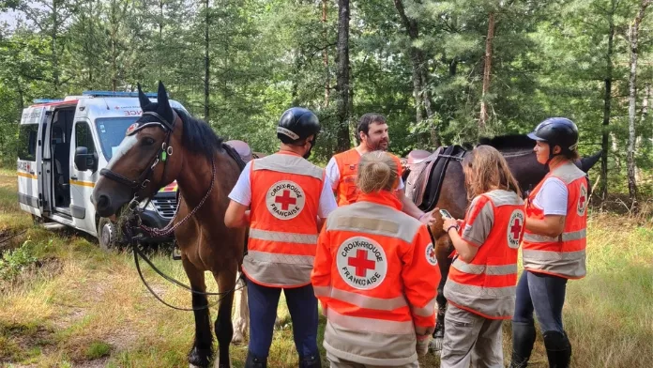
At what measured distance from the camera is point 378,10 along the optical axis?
54.9 feet

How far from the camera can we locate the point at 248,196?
9.08 ft

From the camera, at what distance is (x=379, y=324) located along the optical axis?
2.17 meters

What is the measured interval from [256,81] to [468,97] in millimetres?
5968

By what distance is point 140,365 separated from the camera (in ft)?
12.7

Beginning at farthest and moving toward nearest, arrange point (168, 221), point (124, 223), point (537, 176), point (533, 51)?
point (533, 51) → point (168, 221) → point (537, 176) → point (124, 223)

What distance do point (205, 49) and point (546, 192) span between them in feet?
39.9

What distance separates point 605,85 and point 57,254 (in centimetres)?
1383

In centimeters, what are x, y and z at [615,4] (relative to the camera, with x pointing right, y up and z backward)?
(717, 445, -1223)

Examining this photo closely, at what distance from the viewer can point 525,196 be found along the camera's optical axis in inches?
184

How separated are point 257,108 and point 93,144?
6806 mm

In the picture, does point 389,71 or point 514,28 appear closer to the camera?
point 514,28

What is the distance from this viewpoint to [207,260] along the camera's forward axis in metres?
3.57

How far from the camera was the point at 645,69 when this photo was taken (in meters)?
12.5

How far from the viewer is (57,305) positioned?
534 cm

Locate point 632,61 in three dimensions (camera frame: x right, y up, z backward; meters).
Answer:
(7.35, 2.94, -11.83)

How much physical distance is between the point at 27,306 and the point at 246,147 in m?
2.75

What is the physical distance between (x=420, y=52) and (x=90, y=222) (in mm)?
10976

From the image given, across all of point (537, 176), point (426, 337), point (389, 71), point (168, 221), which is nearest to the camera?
point (426, 337)

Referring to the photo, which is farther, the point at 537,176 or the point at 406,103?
the point at 406,103

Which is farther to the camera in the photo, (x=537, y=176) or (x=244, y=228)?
(x=537, y=176)

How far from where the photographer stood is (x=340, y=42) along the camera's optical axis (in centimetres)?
1251

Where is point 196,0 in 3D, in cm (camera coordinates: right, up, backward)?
(-360, 508, -1366)
